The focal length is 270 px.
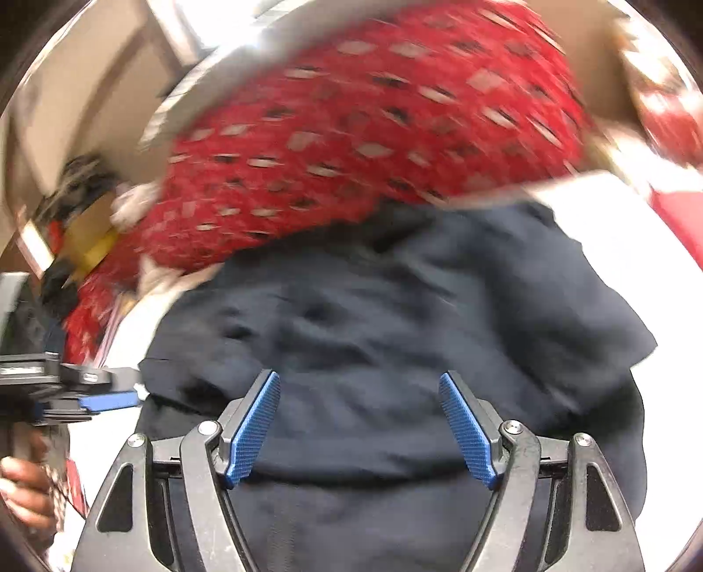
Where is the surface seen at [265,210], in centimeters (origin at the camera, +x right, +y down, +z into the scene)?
(-16.7, -16.2, 46.8)

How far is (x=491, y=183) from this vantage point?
37.1 cm

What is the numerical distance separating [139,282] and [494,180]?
97.4 centimetres

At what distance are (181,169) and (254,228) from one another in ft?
0.682

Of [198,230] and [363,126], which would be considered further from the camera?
[198,230]

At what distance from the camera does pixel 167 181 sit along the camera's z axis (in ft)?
1.452

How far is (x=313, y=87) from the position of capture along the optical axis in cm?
30.3

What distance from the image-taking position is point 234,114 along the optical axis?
0.337 meters

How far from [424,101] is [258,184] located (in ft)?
1.011

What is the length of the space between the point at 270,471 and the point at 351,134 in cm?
42.3

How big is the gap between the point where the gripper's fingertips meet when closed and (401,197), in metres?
0.361

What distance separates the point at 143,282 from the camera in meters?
0.640

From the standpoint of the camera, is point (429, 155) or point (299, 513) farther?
point (429, 155)

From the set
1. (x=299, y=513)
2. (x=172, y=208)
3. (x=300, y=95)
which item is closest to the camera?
(x=299, y=513)

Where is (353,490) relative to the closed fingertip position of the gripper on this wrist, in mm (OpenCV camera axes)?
(-2, 99, 26)

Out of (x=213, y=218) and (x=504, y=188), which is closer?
(x=504, y=188)

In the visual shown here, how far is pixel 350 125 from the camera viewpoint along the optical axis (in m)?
0.344

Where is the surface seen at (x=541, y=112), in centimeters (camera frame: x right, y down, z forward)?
(28.4, -28.1, 26.4)

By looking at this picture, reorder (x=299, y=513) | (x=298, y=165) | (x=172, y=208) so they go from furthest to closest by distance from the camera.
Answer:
(x=172, y=208) > (x=298, y=165) > (x=299, y=513)

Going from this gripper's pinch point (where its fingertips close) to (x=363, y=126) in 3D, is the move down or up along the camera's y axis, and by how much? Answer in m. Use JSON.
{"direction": "up", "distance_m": 0.288}

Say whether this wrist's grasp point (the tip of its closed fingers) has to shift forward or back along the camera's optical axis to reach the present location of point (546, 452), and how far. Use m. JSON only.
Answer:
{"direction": "back", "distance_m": 0.071}

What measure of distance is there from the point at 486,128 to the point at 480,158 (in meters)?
0.052

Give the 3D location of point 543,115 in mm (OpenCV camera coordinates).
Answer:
(288, -277, 267)

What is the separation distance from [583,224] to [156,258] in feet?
2.989

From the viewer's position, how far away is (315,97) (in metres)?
0.315

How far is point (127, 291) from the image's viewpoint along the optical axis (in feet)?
2.246

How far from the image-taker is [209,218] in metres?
0.495
